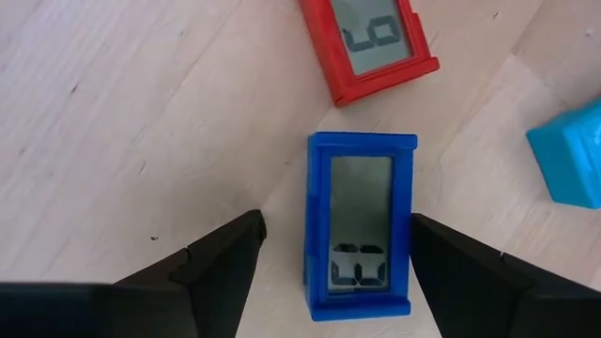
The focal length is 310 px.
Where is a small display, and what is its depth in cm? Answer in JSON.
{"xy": [368, 18], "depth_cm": 9.0}
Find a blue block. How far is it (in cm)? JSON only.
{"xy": [566, 140], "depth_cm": 10.0}
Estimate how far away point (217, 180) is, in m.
0.10
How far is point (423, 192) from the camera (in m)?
0.11
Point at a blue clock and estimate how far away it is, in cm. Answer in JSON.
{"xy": [360, 174], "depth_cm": 9.1}
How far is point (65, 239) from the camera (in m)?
0.09
